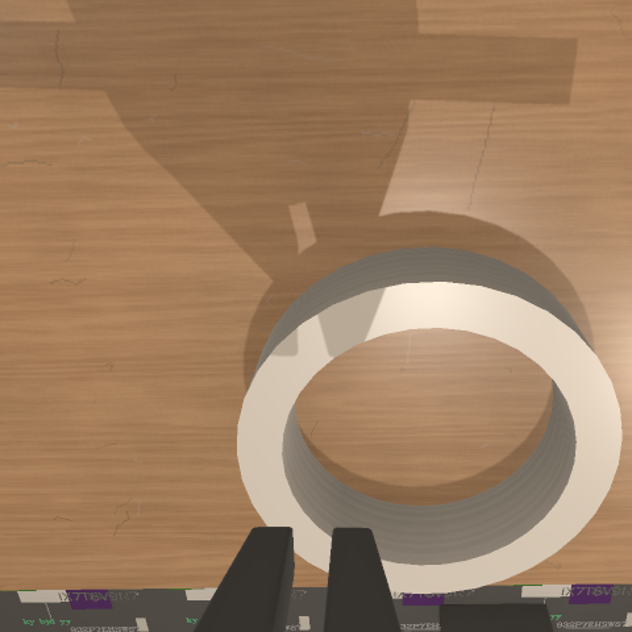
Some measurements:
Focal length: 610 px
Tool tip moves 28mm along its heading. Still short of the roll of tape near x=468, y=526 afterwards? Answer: yep
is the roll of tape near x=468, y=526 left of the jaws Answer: nope
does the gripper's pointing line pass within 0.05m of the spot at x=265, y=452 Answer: yep
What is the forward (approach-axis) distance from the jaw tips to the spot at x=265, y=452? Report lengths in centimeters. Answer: 4.8
